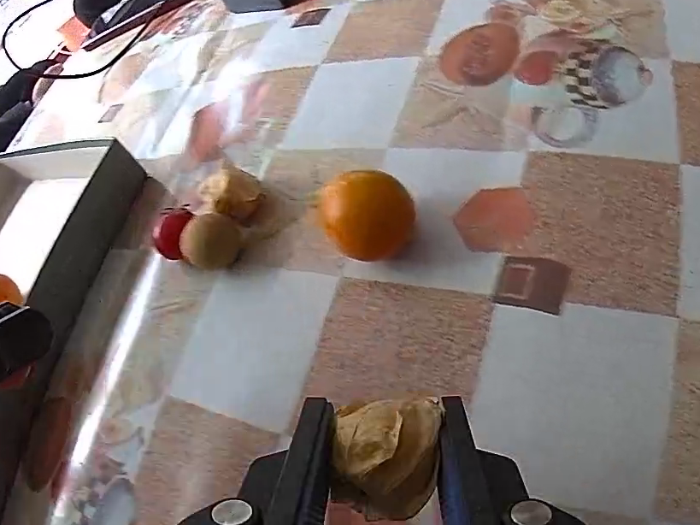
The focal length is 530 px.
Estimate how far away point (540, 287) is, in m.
0.178
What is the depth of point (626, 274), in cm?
16.9
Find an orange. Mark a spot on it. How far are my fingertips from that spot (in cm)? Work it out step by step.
Where the fingertips would meet: pixel (388, 422), depth ~ 12.9 cm
Orange: pixel (367, 212), depth ~ 18.4 cm
Forward = object depth - fingertip depth = 18.4 - 12.9 = 5.5 cm
Right of the fingertips ~ -0.7 cm
Down from the fingertips ~ -5.9 cm
Total distance = sqrt(forward**2 + right**2 + down**2) = sqrt(5.5**2 + (-0.7)**2 + (-5.9)**2) = 8.1 cm
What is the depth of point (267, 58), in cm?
31.3
